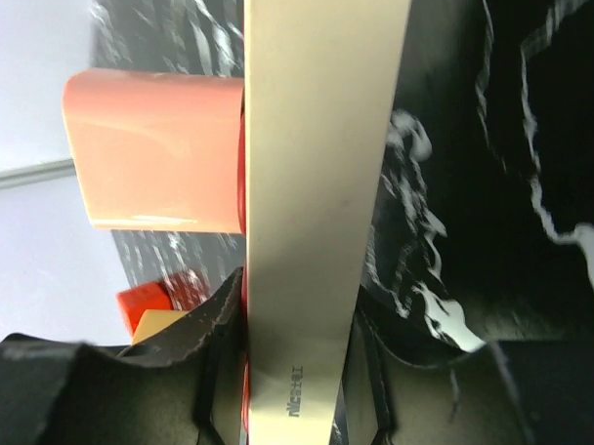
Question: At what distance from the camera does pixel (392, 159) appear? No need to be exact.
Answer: It's 14 cm away.

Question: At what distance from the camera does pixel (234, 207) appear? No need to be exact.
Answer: It's 10 cm away.

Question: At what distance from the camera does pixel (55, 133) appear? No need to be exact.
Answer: It's 71 cm away.

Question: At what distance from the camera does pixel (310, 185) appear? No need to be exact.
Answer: It's 8 cm away.

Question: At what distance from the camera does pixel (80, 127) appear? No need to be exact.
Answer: It's 10 cm away.

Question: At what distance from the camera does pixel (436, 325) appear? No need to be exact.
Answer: It's 15 cm away.

